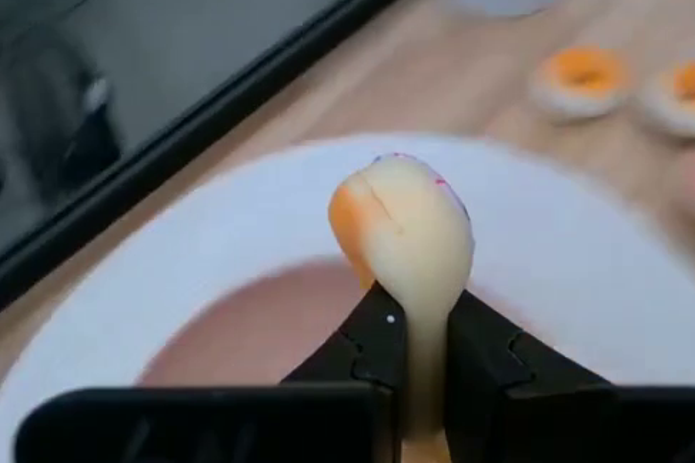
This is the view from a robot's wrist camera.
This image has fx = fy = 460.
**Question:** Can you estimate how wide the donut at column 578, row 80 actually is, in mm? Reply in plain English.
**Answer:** The width of the donut at column 578, row 80 is 51 mm.

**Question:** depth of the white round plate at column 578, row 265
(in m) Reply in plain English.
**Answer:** The white round plate at column 578, row 265 has a depth from the camera of 0.225 m.

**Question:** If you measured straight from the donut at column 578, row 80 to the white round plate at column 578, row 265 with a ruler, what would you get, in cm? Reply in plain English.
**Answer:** The estimated distance from the white round plate at column 578, row 265 to the donut at column 578, row 80 is 11.1 cm.

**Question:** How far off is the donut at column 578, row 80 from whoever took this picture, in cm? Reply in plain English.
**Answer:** The camera sees the donut at column 578, row 80 at a depth of 26.5 cm.

